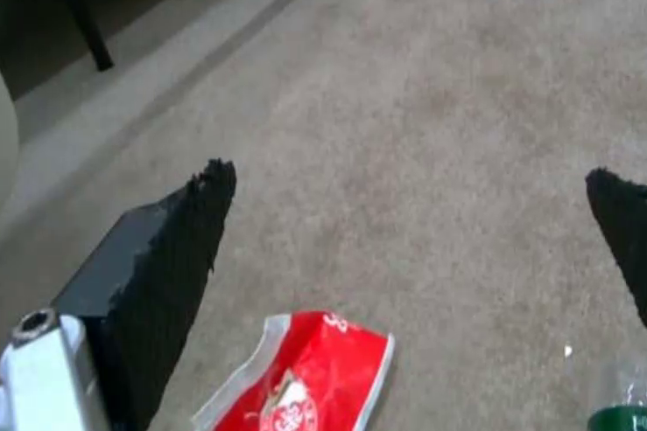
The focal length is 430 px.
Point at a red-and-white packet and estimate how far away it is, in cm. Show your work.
Pixel: (302, 398)
Endpoints: (211, 398), (384, 375)
Size in pixels = √((384 − 211)² + (398 − 375)²) = 175 px
Real size ≈ 12.1 cm
Depth = focal length × real size / size in pixels = 430 × 12.1 / 175 = 29.7 cm
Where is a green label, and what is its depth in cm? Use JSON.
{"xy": [620, 430], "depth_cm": 23.3}
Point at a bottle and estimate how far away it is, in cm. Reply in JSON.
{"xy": [641, 404], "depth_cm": 23.8}
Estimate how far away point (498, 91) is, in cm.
55.4
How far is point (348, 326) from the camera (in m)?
0.34
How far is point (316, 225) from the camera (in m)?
0.45
